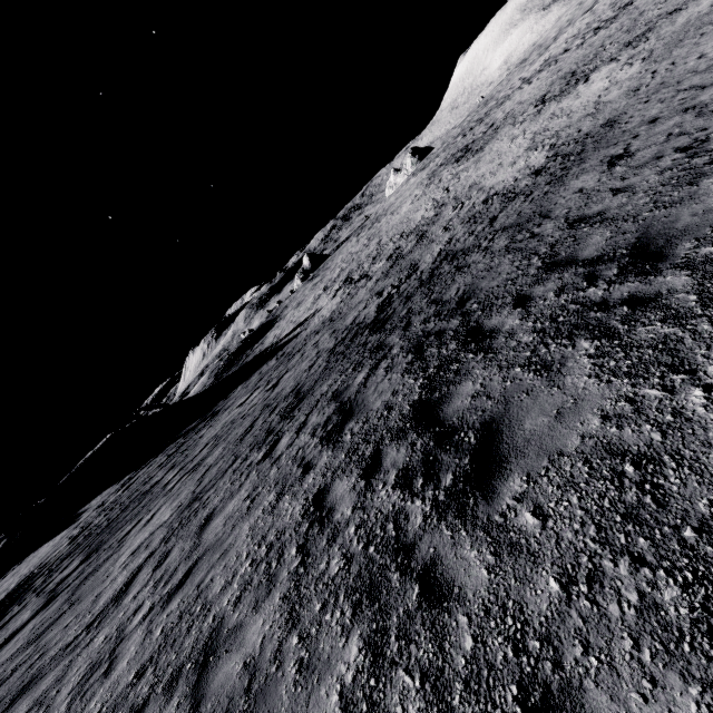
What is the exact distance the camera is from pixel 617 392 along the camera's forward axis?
350 cm

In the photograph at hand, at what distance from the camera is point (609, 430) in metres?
3.21

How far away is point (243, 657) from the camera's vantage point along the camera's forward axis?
12.7ft

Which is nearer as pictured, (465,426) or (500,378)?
(465,426)

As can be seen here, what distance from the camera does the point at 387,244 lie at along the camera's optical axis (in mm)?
34844

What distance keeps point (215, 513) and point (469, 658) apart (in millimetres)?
7076

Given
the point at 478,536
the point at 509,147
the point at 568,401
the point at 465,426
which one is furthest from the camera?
the point at 509,147

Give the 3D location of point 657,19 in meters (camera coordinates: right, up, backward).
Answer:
(17.39, 19.45, -20.58)

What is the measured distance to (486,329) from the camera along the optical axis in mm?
6723

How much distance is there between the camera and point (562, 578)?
2.49m

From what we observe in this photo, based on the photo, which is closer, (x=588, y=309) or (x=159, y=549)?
(x=588, y=309)

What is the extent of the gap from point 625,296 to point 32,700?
1157 cm

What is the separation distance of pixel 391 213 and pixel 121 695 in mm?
58915

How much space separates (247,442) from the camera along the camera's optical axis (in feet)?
37.5

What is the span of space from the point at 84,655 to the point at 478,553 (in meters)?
7.87

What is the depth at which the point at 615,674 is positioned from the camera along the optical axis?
195 cm

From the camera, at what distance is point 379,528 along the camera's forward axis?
415cm

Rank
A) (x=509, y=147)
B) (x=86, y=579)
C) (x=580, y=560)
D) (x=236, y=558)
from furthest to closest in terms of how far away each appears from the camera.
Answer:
1. (x=509, y=147)
2. (x=86, y=579)
3. (x=236, y=558)
4. (x=580, y=560)

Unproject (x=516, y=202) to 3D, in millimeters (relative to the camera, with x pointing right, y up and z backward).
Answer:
(6394, 6171, -14258)

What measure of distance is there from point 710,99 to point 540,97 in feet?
94.0

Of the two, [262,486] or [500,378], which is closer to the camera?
[500,378]

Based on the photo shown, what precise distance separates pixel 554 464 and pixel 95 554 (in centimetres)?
1530

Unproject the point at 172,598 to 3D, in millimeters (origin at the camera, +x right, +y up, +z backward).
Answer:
(-3137, -4123, -6066)
